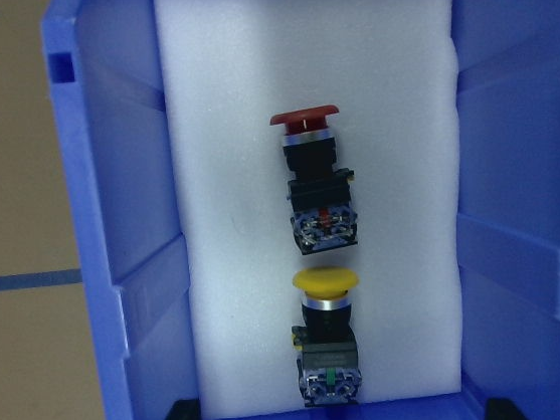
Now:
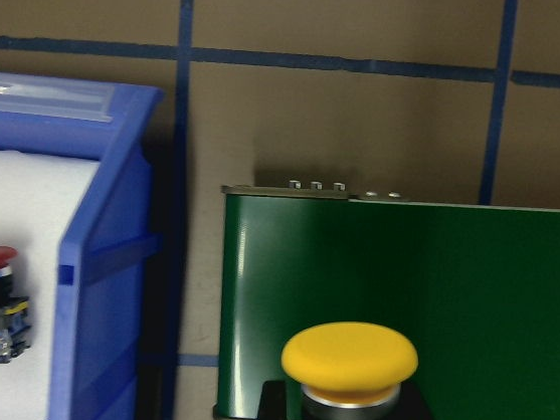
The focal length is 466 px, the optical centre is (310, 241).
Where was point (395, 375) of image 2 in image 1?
moved
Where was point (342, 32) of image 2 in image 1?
out of view
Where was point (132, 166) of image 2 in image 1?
out of view
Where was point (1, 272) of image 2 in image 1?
[330, 133]
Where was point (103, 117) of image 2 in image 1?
out of view
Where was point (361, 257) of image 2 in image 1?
out of view
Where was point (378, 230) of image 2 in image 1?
out of view
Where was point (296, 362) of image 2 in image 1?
moved
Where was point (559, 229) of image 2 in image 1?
out of view
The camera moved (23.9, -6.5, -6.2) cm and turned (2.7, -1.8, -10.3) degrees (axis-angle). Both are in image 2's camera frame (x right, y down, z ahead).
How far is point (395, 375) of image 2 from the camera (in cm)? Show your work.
In image 1: it moved, so can't triangulate
Estimated depth ≈ 13.9 cm
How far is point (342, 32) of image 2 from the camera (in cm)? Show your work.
In image 1: out of view, so can't triangulate
Estimated depth ≈ 34.7 cm
